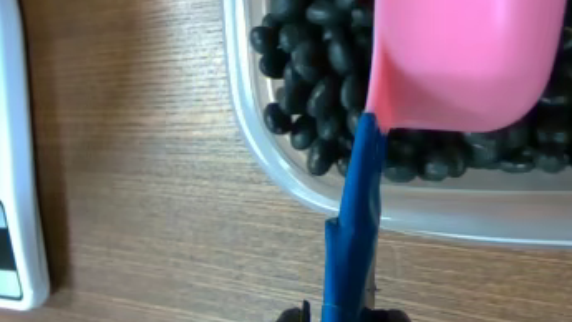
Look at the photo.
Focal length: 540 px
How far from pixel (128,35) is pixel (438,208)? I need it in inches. 7.6
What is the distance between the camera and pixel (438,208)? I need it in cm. 13.0
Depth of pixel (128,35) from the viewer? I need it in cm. 26.8
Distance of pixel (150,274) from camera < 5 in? nope
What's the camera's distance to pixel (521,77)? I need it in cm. 10.4
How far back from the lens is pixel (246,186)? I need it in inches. 9.6
